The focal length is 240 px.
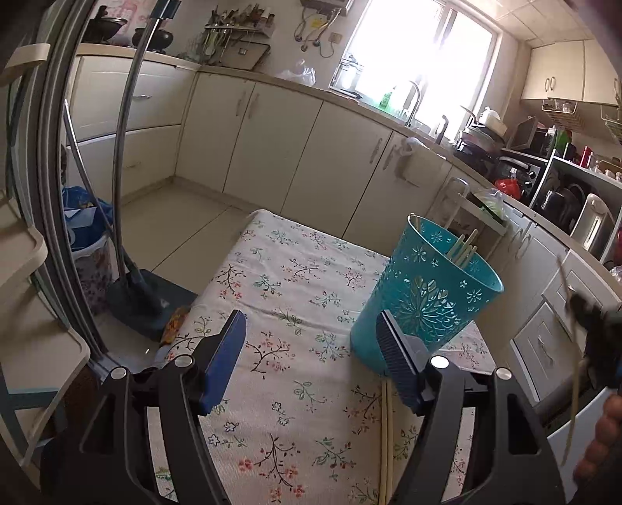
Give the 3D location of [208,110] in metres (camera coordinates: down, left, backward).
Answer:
(-0.795, 0.563, -1.085)

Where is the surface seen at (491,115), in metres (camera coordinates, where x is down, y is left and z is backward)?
(-0.948, -1.254, -1.084)

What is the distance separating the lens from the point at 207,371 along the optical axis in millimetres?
69

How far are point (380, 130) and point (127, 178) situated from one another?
1.283 metres

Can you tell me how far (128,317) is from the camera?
52.4 centimetres

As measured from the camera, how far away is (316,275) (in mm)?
369

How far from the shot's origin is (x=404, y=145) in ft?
3.333

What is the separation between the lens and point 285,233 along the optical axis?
1.444 ft

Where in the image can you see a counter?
[304, 89]

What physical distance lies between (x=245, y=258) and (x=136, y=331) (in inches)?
20.58

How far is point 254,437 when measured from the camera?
14.5 centimetres

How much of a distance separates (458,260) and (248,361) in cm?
26.7

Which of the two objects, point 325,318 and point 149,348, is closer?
point 325,318

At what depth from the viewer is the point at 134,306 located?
0.529 metres

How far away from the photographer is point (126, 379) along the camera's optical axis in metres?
0.055

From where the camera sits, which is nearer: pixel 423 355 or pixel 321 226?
pixel 423 355

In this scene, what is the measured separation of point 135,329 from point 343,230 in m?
1.122

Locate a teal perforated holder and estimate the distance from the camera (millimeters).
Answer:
(423,299), 194 millimeters

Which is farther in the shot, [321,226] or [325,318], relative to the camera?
[321,226]
